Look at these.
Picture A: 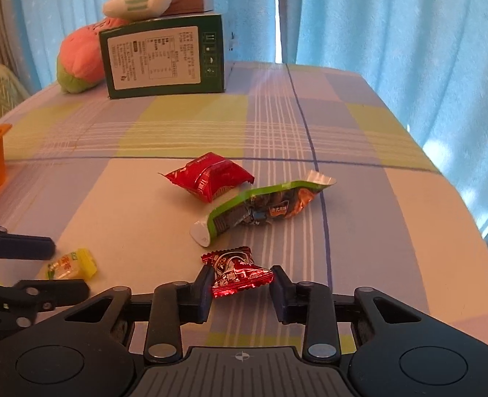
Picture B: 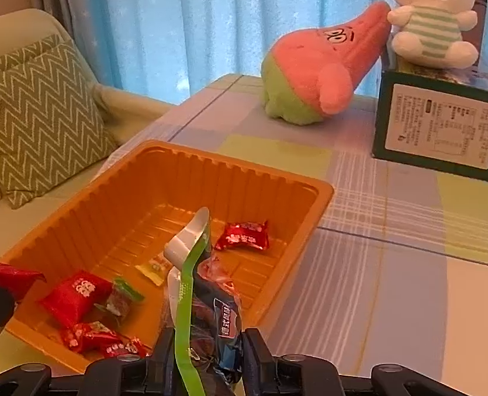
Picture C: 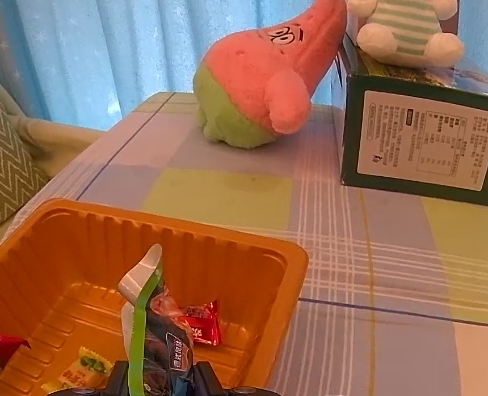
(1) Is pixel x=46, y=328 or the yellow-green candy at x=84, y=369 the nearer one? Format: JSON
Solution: {"value": "yellow-green candy at x=84, y=369"}
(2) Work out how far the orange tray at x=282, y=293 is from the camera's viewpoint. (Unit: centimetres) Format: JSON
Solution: {"value_cm": 25}
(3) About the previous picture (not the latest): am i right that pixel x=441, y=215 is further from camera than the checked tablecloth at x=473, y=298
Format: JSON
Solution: {"value": true}
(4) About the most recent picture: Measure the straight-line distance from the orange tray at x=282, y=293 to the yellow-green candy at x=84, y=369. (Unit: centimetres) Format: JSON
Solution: {"value_cm": 14}
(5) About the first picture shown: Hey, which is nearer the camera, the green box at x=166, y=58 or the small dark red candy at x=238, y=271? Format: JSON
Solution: {"value": "small dark red candy"}
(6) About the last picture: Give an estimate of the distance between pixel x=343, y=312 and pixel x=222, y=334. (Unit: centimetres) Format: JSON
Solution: {"value_cm": 10}
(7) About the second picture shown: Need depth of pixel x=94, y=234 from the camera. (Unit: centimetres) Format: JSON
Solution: {"value_cm": 40}
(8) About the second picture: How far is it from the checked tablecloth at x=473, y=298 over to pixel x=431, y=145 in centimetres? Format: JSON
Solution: {"value_cm": 24}
